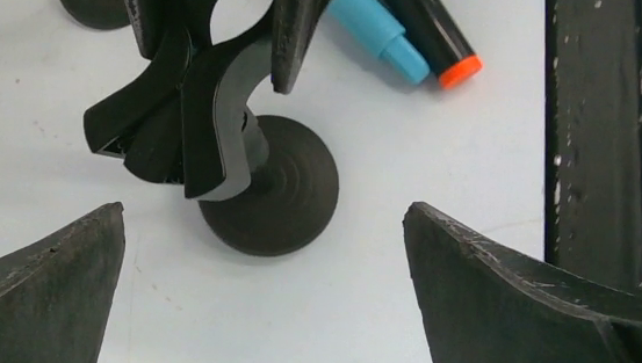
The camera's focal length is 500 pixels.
Between the surface at (243,179) and the surface at (151,210), what's closest to the camera? The surface at (243,179), it seems.
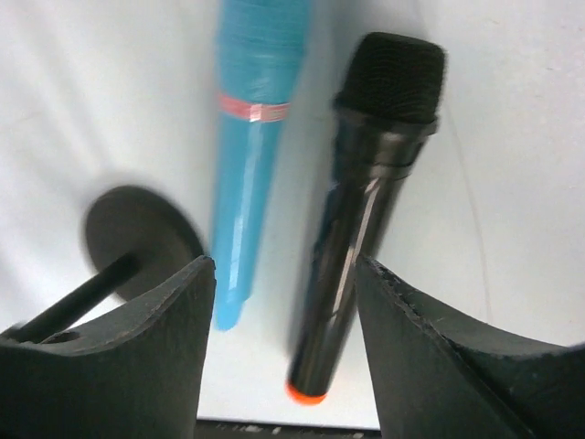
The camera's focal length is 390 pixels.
Between the surface at (438,266) and the surface at (489,346), what's closest to the camera? The surface at (489,346), it seems.
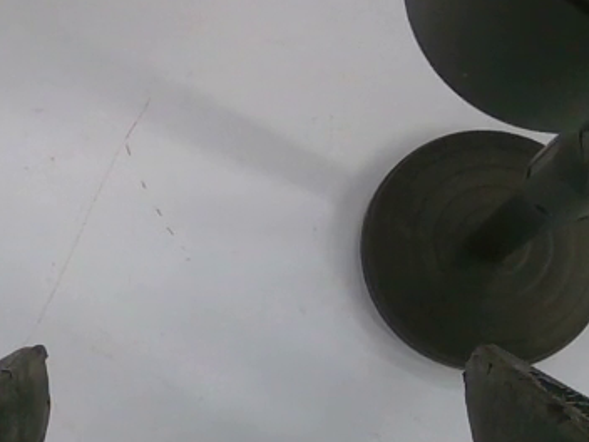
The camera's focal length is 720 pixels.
Between the surface at (184,4) and the surface at (571,437), what's closest to the camera? The surface at (571,437), it seems.
